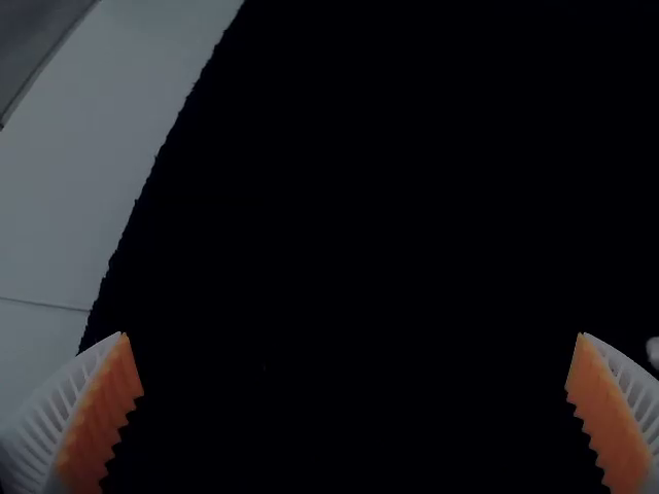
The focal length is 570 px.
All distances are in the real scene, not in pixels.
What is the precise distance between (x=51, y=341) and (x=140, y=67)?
25.1 cm

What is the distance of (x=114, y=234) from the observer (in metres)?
0.314

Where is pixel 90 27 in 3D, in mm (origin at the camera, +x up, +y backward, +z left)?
(242, -484, 283)

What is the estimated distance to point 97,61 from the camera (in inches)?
17.16

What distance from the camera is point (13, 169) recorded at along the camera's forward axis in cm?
36.2

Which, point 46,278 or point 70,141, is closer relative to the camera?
point 46,278

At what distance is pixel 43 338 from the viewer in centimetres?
27.5

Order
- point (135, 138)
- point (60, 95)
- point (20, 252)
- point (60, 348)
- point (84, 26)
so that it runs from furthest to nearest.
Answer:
point (84, 26), point (60, 95), point (135, 138), point (20, 252), point (60, 348)

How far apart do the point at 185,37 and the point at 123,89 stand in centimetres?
7.6

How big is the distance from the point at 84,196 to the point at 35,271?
6.3 cm

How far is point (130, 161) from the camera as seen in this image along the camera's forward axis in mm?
350

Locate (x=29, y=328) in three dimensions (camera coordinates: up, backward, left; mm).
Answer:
(-42, -279, 195)

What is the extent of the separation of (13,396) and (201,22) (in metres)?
0.354

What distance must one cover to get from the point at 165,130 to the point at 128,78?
9.2cm

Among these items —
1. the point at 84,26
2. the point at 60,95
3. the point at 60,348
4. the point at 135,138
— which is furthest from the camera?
the point at 84,26

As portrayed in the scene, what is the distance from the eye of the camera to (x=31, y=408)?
0.091m

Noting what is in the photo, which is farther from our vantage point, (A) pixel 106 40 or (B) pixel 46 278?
(A) pixel 106 40

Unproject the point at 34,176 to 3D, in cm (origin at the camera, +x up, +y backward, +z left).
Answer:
(6.0, -35.3, 24.2)

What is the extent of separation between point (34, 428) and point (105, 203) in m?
0.270

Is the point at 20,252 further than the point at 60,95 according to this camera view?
No

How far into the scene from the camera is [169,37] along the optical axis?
44.1cm

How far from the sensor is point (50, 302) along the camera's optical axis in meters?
0.289

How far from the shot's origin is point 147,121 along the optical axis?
0.372m
